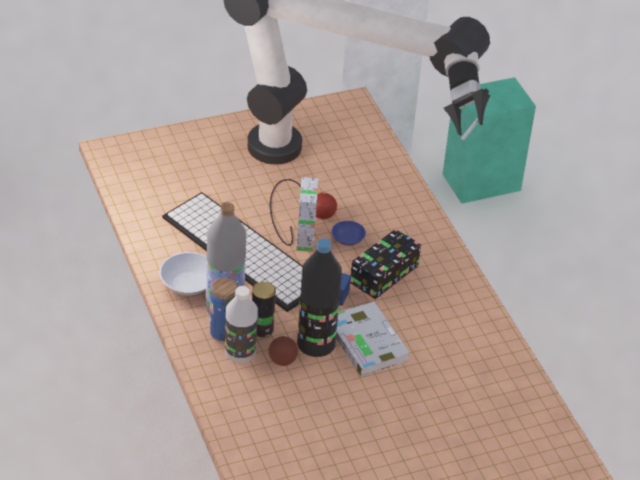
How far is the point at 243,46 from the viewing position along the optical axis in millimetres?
6178

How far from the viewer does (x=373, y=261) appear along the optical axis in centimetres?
407.6

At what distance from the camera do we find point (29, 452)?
4772mm

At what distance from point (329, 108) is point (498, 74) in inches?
65.69

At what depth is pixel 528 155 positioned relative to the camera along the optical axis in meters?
5.823

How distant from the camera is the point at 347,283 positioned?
4051 millimetres

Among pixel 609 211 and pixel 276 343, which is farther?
pixel 609 211

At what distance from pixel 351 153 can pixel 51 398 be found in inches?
45.66

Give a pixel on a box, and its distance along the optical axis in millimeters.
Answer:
(385, 263), 4073 millimeters

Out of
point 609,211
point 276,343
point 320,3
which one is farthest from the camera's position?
point 609,211

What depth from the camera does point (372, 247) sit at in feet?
13.486

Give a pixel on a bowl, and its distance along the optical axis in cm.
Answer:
[185,273], 411.0 cm

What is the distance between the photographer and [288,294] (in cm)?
406.0

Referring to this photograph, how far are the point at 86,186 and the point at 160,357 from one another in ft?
2.584

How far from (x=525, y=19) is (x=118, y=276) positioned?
1.976 m

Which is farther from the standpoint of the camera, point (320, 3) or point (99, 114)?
point (99, 114)

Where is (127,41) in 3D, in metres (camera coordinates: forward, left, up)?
(6.161, 0.679, 0.700)

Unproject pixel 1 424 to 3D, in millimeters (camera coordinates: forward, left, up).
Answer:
(4840, 882, -511)

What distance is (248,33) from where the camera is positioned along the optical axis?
4229 millimetres
